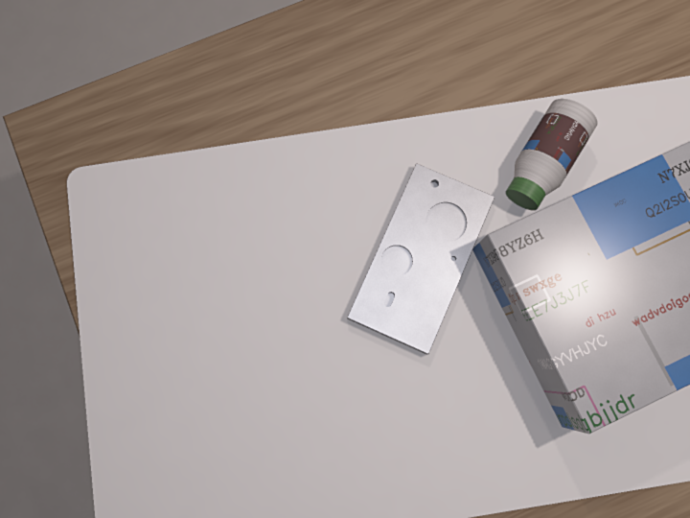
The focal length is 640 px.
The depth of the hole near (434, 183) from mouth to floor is 8 mm.
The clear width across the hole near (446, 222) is 35 mm.
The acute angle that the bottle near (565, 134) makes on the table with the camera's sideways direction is 57°.
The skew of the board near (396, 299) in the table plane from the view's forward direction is 25°.
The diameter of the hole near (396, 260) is 27 mm.
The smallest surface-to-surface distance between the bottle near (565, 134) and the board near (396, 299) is 9 mm.
